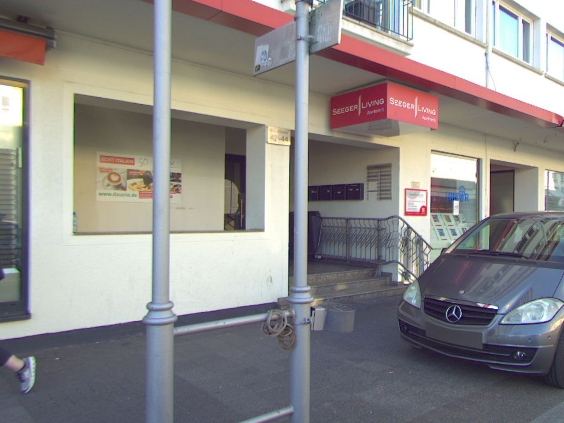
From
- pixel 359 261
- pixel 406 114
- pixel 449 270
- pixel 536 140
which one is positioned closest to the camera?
pixel 449 270

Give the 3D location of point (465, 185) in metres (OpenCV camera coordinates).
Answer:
(4.09, -0.55, 10.32)

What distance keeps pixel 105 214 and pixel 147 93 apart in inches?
97.2

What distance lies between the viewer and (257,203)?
716cm

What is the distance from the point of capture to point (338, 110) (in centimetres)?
745

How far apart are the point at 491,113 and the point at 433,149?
4.24 ft

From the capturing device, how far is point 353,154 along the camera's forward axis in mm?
9867

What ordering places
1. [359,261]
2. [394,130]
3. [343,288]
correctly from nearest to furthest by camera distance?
[343,288] → [394,130] → [359,261]

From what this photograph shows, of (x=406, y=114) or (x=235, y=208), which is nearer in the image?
(x=406, y=114)

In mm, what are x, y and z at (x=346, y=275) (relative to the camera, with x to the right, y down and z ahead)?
(1188, 1135, 8656)

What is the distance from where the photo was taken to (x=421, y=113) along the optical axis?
7.04 meters

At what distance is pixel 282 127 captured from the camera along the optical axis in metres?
7.14

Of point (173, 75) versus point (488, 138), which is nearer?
point (173, 75)

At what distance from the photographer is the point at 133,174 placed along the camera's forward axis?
793 centimetres

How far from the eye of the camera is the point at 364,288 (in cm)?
833

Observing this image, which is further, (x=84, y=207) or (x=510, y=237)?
(x=84, y=207)

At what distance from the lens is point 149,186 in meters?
8.09

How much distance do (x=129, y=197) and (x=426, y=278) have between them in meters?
5.01

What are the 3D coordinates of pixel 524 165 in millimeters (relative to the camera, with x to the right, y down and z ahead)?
(6743, -1250, 12695)

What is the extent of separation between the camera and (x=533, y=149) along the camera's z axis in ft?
39.6

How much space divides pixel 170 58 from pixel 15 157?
151 inches

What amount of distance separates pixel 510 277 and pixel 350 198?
224 inches

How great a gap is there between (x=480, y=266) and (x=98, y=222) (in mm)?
5624
